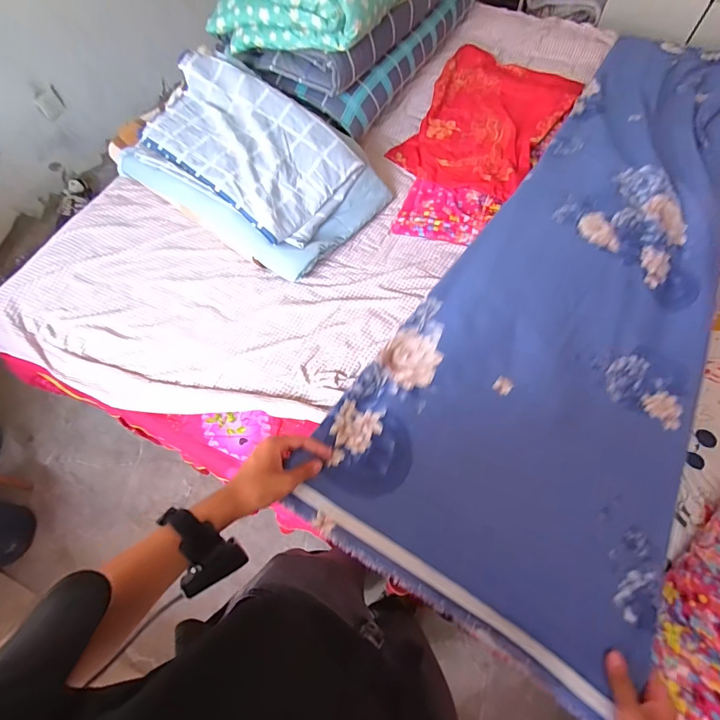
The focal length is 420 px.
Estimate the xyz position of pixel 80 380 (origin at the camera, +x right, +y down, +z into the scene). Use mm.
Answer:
(-704, 52, 1050)

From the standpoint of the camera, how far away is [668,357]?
701 millimetres

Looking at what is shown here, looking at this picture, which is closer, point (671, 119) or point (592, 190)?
point (592, 190)

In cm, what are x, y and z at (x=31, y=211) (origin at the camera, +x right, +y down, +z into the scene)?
(-131.6, -59.3, 167.0)

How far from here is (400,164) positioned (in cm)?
128.5

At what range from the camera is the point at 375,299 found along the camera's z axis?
42.82 inches

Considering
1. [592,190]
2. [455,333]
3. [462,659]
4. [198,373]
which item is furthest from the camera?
[462,659]

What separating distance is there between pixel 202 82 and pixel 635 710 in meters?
1.496

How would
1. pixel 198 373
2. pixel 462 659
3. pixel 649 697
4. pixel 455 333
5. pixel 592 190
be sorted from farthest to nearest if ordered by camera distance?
pixel 462 659 → pixel 198 373 → pixel 592 190 → pixel 455 333 → pixel 649 697

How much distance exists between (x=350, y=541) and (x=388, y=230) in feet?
3.008

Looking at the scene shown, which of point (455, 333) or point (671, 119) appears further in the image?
point (671, 119)

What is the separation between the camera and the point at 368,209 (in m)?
1.168

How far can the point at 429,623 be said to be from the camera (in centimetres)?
115.8

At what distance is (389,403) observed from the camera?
58.5 centimetres

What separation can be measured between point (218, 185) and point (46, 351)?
600mm

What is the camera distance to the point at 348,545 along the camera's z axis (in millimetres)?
479

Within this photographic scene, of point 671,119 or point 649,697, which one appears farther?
point 671,119

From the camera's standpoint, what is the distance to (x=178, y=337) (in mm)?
1074

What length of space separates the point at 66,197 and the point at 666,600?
89.89 inches

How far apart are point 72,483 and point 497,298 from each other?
4.800ft

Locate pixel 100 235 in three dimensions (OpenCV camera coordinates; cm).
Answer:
(-71.9, -34.6, 115.7)

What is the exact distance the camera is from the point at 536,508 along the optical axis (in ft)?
1.910

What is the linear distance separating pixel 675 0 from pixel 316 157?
169.5 centimetres
